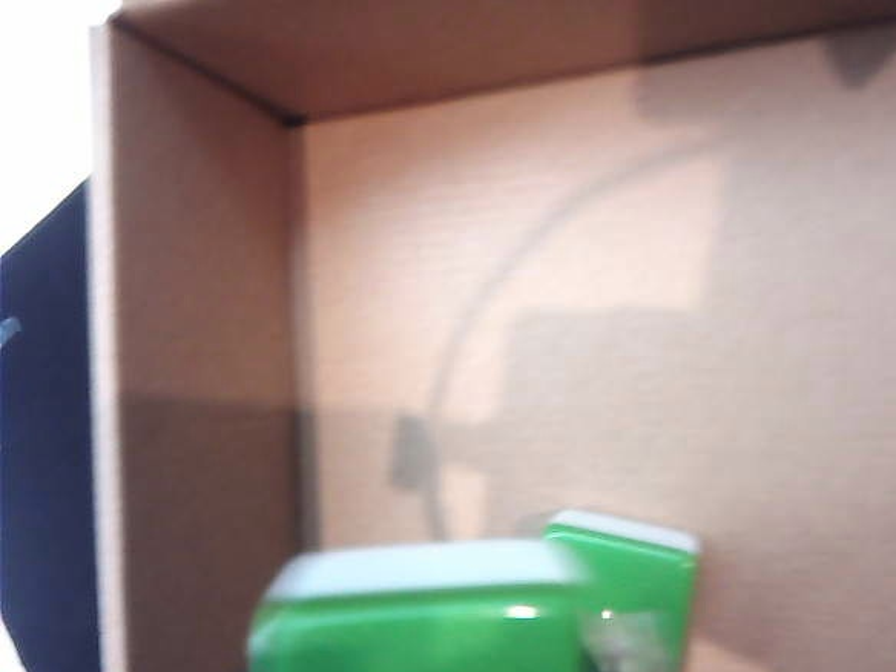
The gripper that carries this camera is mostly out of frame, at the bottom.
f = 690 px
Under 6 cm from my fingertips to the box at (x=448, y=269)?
no
